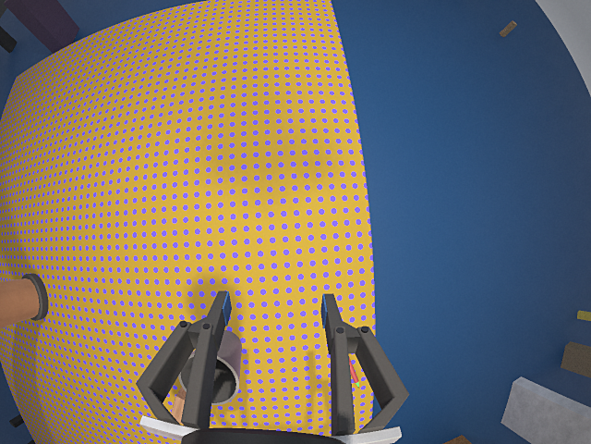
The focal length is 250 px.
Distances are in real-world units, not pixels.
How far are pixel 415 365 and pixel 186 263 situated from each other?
3.581 feet

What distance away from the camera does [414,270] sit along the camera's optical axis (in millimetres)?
960

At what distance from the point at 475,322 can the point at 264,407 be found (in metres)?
1.167

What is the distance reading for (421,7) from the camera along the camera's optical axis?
3.745ft

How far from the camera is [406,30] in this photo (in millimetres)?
1094

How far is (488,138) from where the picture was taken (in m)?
1.064

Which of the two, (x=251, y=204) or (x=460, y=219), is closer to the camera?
(x=251, y=204)

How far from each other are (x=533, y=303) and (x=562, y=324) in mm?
640

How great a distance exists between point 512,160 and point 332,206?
147.5 centimetres

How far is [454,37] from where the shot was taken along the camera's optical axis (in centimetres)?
113.4

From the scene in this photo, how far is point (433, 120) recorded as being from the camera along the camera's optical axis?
1037 mm

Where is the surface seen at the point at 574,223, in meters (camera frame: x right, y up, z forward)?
(2.208, -0.011, 1.103)

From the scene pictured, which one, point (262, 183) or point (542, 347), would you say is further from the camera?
point (542, 347)

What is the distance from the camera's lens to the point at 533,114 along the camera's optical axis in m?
1.143

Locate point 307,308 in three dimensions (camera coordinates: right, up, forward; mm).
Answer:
(17, -116, 325)

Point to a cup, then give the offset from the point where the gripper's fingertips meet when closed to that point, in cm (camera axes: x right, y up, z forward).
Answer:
[222,371], offset (-7.9, -13.3, 10.1)

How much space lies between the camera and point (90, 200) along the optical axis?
1.028 ft
